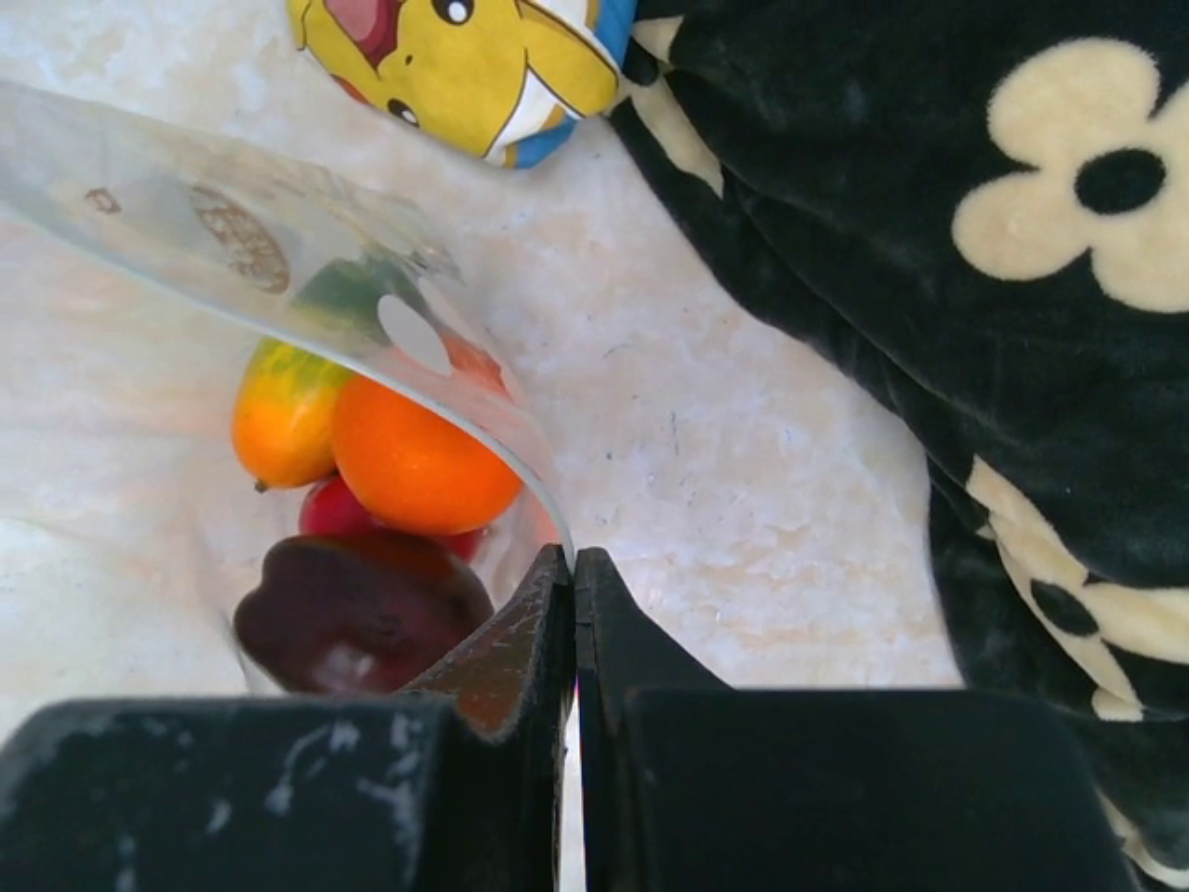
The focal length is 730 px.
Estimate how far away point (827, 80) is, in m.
0.300
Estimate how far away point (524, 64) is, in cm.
31.9
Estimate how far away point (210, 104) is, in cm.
36.7
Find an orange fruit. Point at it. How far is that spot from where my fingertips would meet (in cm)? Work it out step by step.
Where the fingertips would meet: at (576, 551), depth: about 14.9 cm
Orange fruit: at (415, 469), depth: about 25.2 cm
Ahead = object depth - fingertip depth = 25.2 - 14.9 = 10.3 cm
Right of the fingertips: about -5.8 cm
Down from the fingertips: about -1.4 cm
Total distance = sqrt(ahead^2 + right^2 + down^2) = sqrt(10.3^2 + (-5.8)^2 + (-1.4)^2) = 11.9 cm
